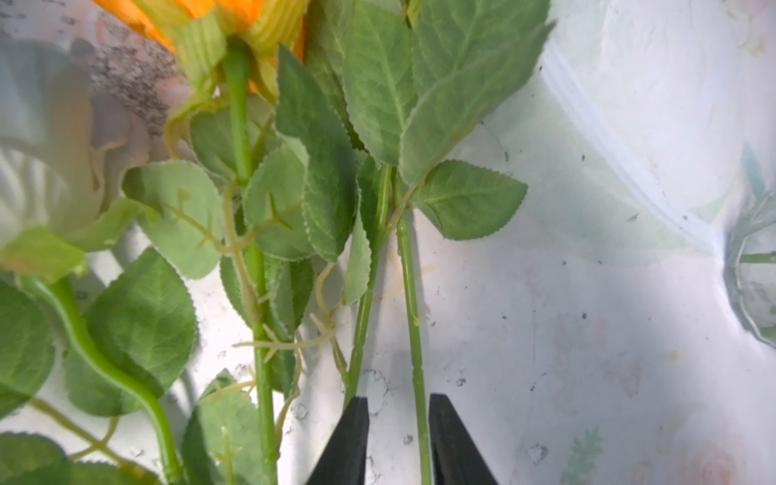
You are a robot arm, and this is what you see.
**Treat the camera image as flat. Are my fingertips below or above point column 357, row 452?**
above

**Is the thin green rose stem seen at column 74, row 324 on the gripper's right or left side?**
left

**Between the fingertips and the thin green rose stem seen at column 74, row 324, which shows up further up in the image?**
the thin green rose stem seen at column 74, row 324

